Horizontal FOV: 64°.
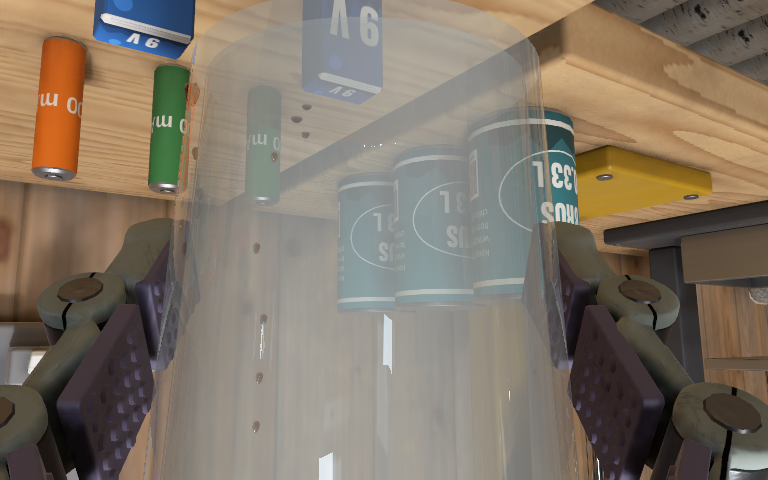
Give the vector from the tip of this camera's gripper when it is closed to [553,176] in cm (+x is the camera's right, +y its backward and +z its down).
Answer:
(10.5, -22.0, -4.8)

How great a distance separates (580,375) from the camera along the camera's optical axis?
0.388ft

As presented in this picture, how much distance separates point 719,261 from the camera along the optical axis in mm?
671

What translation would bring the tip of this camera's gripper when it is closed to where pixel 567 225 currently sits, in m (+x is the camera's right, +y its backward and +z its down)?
(0.047, -0.002, -0.014)

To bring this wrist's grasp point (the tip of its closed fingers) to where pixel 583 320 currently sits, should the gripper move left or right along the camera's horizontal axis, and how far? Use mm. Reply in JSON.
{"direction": "right", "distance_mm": 43}

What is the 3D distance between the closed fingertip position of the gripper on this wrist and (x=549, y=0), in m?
0.174

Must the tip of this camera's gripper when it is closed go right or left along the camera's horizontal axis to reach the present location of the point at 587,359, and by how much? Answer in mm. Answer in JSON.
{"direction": "right", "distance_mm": 43}

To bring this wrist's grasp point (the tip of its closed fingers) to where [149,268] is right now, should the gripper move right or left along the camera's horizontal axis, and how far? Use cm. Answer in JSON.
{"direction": "left", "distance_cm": 4.2}

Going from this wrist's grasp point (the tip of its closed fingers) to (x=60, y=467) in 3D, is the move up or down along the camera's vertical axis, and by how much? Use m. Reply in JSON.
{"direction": "down", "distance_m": 0.024}

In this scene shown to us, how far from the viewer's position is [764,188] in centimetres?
57.2

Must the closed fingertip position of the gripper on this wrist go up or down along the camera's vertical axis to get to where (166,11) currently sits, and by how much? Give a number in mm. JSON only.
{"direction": "up", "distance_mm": 78}

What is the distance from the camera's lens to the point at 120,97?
0.348 metres

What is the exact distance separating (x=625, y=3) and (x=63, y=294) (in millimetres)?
793

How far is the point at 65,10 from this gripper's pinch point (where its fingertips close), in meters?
0.205

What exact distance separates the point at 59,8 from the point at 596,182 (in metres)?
0.369

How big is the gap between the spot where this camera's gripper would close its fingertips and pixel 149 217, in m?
0.502

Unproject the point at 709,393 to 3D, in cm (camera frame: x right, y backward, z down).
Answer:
(5.0, -9.4, 2.4)

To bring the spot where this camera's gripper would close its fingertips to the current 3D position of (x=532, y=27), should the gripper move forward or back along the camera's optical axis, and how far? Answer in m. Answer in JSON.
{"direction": "forward", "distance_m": 0.135}

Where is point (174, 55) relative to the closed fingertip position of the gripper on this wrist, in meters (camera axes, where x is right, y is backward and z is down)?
(-0.062, -0.056, -0.069)

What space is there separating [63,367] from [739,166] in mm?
533
